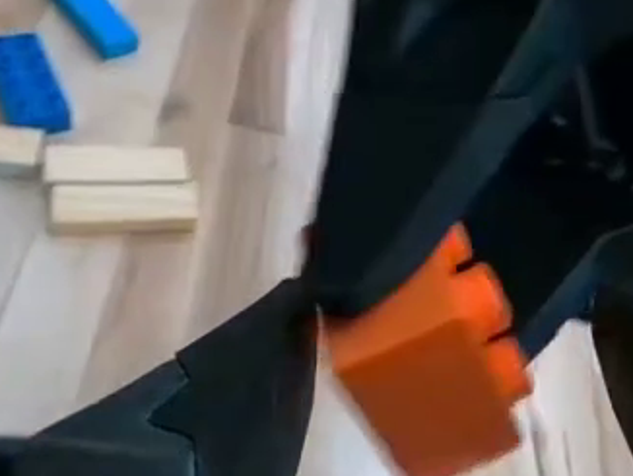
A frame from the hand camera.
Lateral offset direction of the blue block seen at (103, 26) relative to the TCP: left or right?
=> The blue block seen at (103, 26) lies to the gripper's left.
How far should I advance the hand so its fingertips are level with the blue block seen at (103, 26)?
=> The blue block seen at (103, 26) lies ahead of the gripper tips, along the gripper axis, by 33.2 cm.
